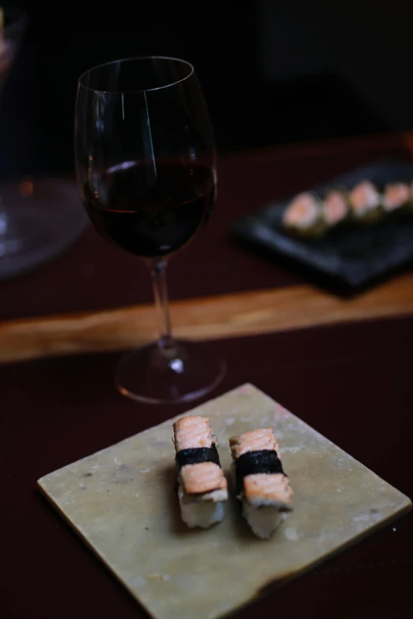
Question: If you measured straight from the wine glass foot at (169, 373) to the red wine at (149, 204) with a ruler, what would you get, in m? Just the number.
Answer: 0.124

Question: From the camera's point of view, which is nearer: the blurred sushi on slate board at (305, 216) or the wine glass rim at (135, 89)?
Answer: wine glass rim

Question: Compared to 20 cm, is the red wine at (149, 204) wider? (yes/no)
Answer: No

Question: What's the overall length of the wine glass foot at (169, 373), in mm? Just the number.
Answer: 71

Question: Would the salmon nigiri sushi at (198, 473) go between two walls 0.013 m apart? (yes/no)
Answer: No

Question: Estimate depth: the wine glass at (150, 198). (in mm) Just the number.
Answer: 650

